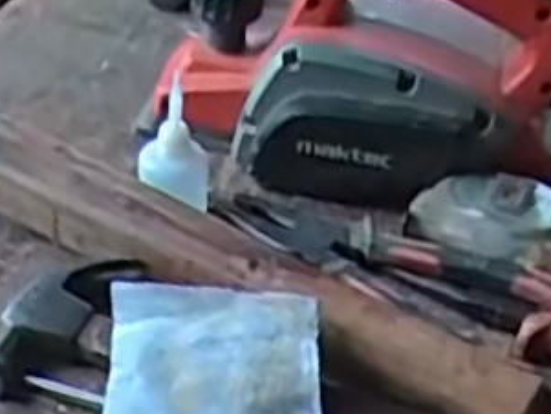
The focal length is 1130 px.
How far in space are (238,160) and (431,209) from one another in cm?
13.0

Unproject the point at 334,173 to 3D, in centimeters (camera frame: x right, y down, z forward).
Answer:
(3.3, -1.9, 64.1)

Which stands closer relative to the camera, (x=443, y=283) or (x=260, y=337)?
(x=260, y=337)

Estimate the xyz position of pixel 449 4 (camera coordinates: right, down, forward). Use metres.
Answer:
(0.096, -0.112, 0.636)

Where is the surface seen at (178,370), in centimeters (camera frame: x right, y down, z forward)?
(-4.4, 7.4, 50.6)

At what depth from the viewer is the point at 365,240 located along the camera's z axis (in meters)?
0.59

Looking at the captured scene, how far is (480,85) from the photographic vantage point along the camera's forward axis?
0.64m

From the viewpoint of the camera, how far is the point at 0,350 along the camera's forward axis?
0.52 m

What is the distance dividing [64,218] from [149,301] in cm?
9.2

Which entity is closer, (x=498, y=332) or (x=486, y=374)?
(x=486, y=374)

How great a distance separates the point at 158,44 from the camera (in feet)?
2.60

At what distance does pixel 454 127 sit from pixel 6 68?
324mm

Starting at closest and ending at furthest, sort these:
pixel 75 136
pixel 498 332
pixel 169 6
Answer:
pixel 498 332
pixel 75 136
pixel 169 6

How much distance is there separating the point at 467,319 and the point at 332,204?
114mm

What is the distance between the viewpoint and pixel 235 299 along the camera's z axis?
0.52 m

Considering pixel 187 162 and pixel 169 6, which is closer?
pixel 187 162

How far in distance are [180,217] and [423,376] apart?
15.1cm

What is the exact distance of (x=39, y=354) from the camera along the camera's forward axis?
522 millimetres

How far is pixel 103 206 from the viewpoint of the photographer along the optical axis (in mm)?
582

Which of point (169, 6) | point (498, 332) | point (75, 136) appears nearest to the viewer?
point (498, 332)

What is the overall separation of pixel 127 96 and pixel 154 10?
12.5 centimetres

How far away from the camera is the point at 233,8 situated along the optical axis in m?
0.66

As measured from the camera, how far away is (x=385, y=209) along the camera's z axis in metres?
0.65
